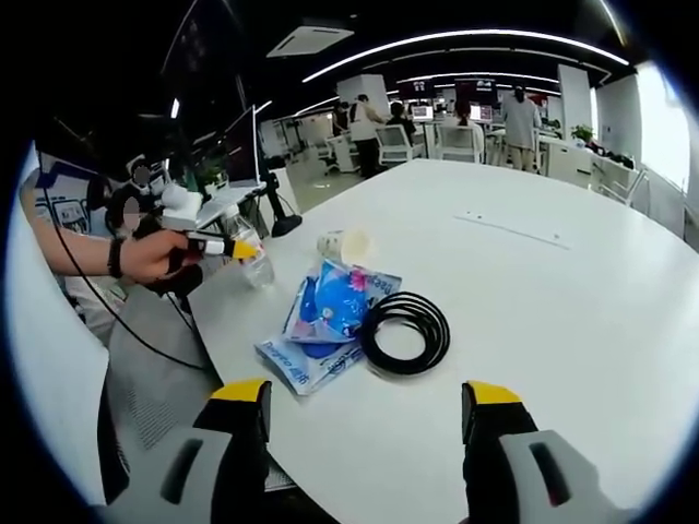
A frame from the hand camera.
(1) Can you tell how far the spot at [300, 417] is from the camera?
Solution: 22.2 cm
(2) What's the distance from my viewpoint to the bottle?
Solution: 41.1 cm
